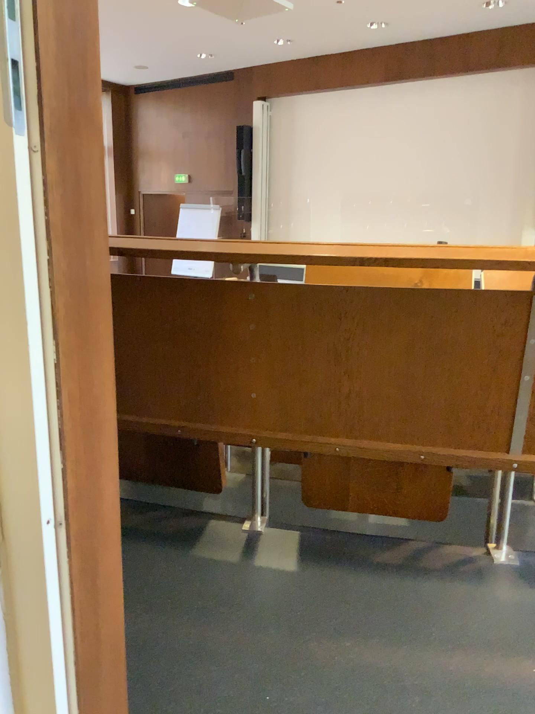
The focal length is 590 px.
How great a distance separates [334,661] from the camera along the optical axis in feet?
3.75

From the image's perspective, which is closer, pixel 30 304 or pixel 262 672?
pixel 30 304

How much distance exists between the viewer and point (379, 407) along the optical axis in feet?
4.90

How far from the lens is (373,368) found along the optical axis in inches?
57.7

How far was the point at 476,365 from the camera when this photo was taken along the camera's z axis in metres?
1.41

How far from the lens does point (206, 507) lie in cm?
214

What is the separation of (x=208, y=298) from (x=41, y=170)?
0.96 m

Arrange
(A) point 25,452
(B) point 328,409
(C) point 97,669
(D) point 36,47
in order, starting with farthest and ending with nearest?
(B) point 328,409 > (C) point 97,669 > (A) point 25,452 > (D) point 36,47

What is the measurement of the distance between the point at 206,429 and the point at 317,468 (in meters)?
0.34

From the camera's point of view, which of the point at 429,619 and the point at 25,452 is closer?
the point at 25,452

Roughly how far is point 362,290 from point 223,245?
346 mm

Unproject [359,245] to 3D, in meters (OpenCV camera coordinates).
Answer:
(0.21, -0.23, 1.32)

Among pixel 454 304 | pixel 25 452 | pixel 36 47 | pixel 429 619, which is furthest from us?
pixel 454 304

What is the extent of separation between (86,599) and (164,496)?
134 centimetres

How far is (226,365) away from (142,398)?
0.90 ft

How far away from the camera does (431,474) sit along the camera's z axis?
63.7 inches

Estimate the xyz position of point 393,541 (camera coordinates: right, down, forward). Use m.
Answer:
(0.34, 0.52, 1.61)

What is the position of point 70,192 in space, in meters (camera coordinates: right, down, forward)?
(-0.20, -0.16, 0.60)

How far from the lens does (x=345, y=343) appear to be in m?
1.46

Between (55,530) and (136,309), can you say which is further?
(136,309)

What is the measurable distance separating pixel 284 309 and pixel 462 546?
31.5 inches

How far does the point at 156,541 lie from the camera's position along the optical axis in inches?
61.1

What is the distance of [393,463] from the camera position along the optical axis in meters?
1.60
